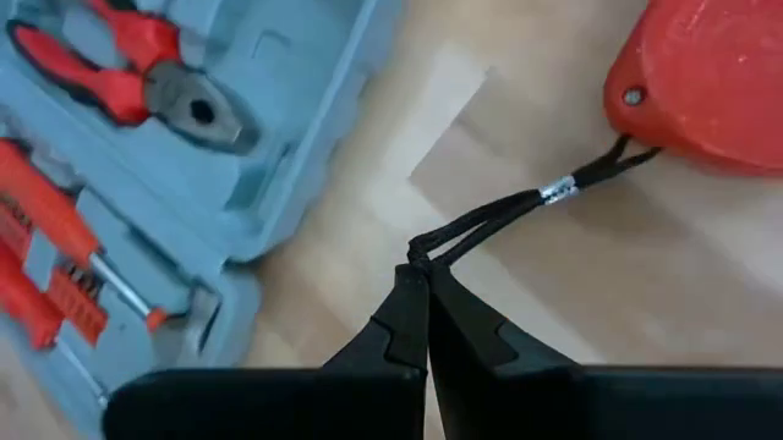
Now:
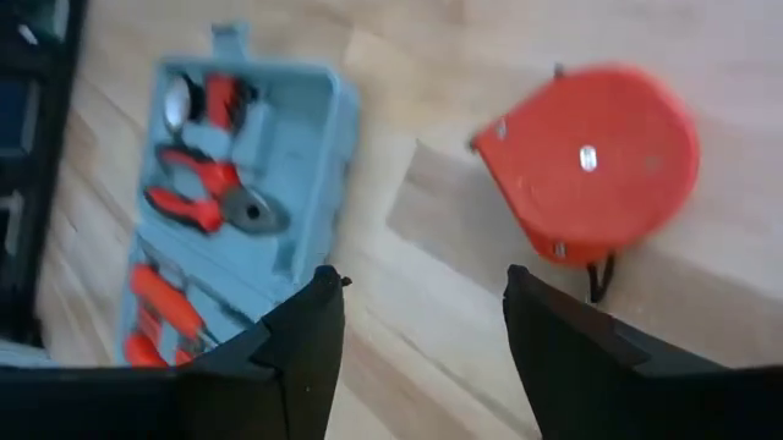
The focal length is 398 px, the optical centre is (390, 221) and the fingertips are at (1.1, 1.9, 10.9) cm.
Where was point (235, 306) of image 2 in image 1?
[155, 240]
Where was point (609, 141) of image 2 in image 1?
out of view
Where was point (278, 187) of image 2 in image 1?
[245, 82]
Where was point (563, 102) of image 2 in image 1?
out of view
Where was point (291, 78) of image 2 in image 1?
out of view
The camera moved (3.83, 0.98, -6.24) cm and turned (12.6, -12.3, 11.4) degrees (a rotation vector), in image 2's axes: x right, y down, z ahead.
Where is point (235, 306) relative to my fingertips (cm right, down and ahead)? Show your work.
In image 1: (155, 240)
Lens distortion: small
Without the rotation = (155, 240) rotated by (-12.6, 12.3, -11.4) degrees = (267, 360)
Disparity in y = 360 - 306 = 54 px
Pixels from centre = 360 - 221 = 139 px
Depth = (focal length * move down - pixels from centre * move ahead) / disparity = (398 * 0.98 - 139 * (-6.24)) / 54 = (390.04 - (-867.36)) / 54 = 1257.4 / 54 = 23.3 cm
Right of the camera = (x - centre x) * depth / focal length = (235 - 390) * 23.3 / 398 = -9.1 cm
Down from the camera = (y - centre y) * depth / focal length = (306 - 221) * 23.3 / 398 = 5.0 cm
Offset = (right, down, depth) - fingertips = (-9.1, 5.0, 23.3) - (1.1, 1.9, 10.9) = (-10.2, 3.1, 12.4) cm
If I closed now, would that point be between the fingertips? no
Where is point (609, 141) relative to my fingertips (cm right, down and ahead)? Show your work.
In image 1: out of view, so can't triangulate
Estimated depth: about 12.0 cm
Right of the camera = (x - centre x) * depth / focal length = (609 - 390) * 12.0 / 398 = 6.6 cm
Down from the camera = (y - centre y) * depth / focal length = (141 - 221) * 12.0 / 398 = -2.4 cm
Offset = (right, down, depth) - fingertips = (6.6, -2.4, 12.0) - (1.1, 1.9, 10.9) = (5.5, -4.3, 1.1) cm
If I closed now, would that point be between the fingertips? no
